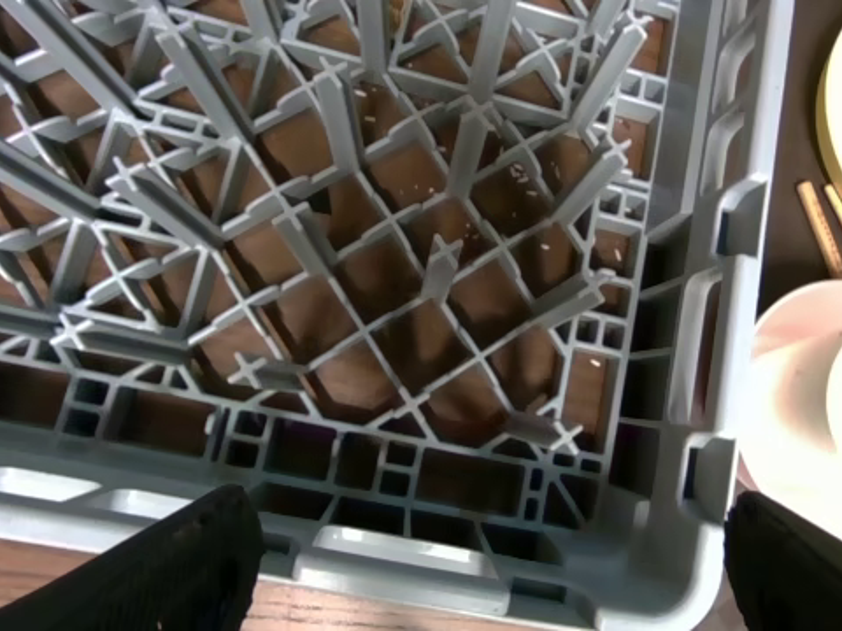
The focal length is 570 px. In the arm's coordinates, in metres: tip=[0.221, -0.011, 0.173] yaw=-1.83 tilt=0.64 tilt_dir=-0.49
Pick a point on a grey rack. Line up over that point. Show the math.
Grey rack: at (528, 514)
Going straight down, the gripper lands at: (427, 449)
Offset right in the image ≈ 0.048 m
Offset up in the image ≈ -0.030 m
Image right, in the arm's axes = (cos(yaw), sin(yaw)) = (cos(-1.83), sin(-1.83)) = (-0.256, -0.967)
Image up, in the arm's axes = (-sin(yaw), cos(yaw)) = (0.967, -0.256)
Move = offset right × image right + offset up × image up = 0.048 × (-0.256, -0.967) + (-0.030) × (0.967, -0.256) = (-0.041, -0.039) m
Target = tip + move = (0.221, -0.011) + (-0.041, -0.039) = (0.180, -0.050) m
Length of the move = √((-0.041)² + (-0.039)²) = 0.057 m
Lined up before moving (within 0.02 m)? 0.057 ≥ 0.02, so no
